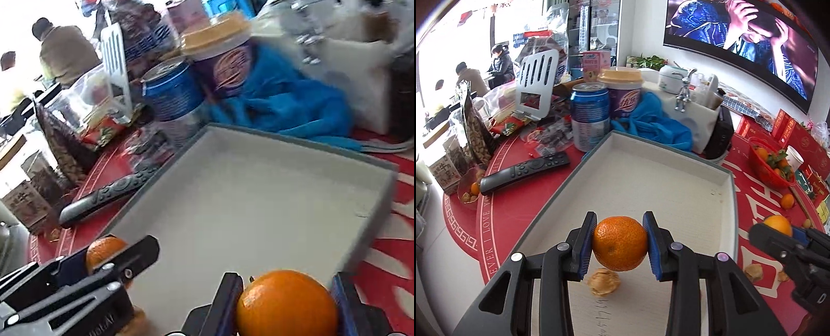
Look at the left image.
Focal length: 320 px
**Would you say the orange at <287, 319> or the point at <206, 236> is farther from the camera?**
I'd go with the point at <206, 236>.

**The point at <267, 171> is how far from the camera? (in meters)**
Depth: 0.294 meters.

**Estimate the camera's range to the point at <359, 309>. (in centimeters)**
That's 8.1 centimeters.

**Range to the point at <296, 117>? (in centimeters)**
Around 28.4 centimeters.

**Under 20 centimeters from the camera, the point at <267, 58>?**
no

